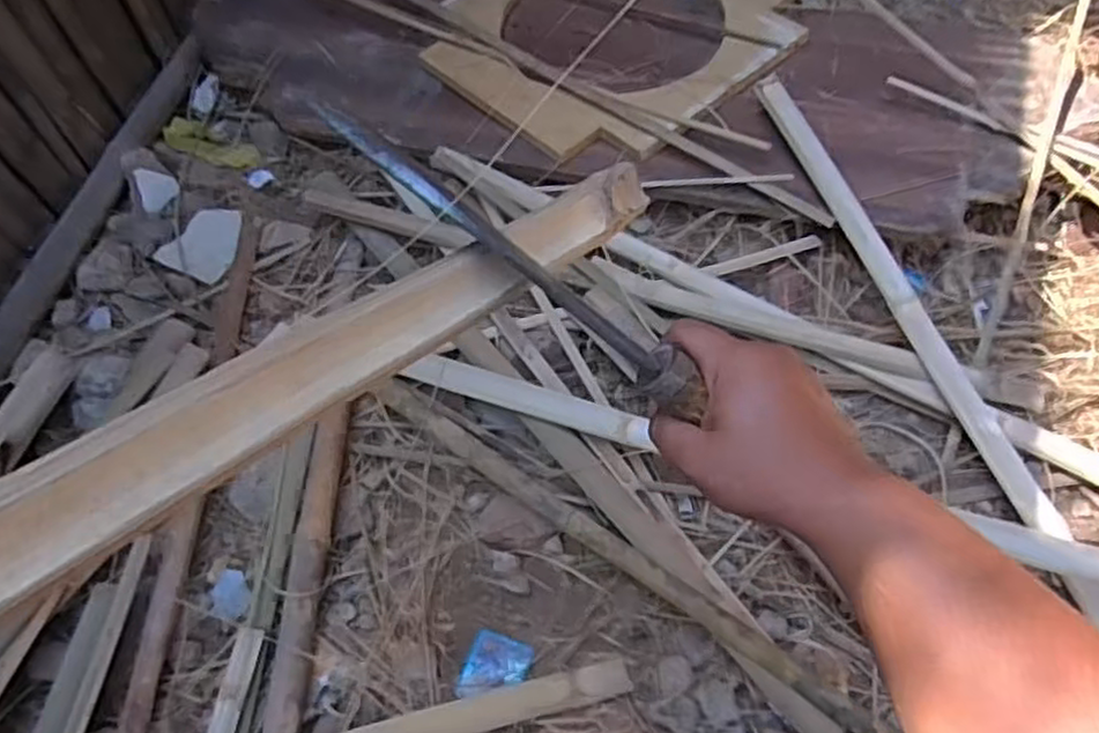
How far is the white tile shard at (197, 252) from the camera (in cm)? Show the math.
Opposite edges: (234, 210), (200, 284)
True size ≈ 10.8 cm
Apparent size = sqrt((234 - 200)^2 + (284 - 210)^2) = 81 px
Focal length ≈ 790 px
Depth = focal length * true size / apparent size = 790 * 10.8 / 81 = 105.3 cm
